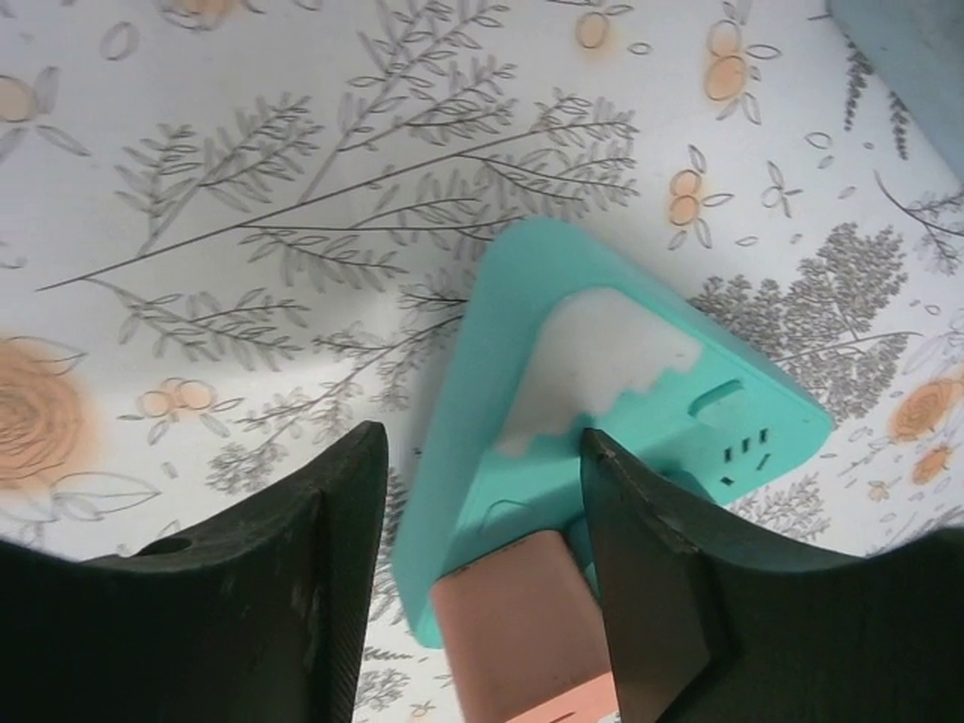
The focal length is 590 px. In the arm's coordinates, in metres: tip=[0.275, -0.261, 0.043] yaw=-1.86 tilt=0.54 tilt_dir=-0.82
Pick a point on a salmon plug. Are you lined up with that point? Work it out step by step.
Salmon plug: pixel (521, 633)
Where the gripper would land: (481, 437)
Offset right in the picture ≈ 0.002 m
Offset up in the picture ≈ -0.043 m
Picture right, in the arm's axes = (cos(yaw), sin(yaw)) = (cos(-1.86), sin(-1.86)) = (-0.285, -0.958)
Picture up, in the arm's axes = (-sin(yaw), cos(yaw)) = (0.958, -0.285)
Move = offset right * picture right + offset up * picture up = 0.002 * (-0.285, -0.958) + (-0.043) * (0.958, -0.285) = (-0.042, 0.010) m
Target = tip + move = (0.275, -0.261) + (-0.042, 0.010) = (0.233, -0.251) m
Distance to move = sqrt((-0.042)^2 + 0.010^2) = 0.043 m
Lined up (within 0.02 m)? 0.043 >= 0.02, so no
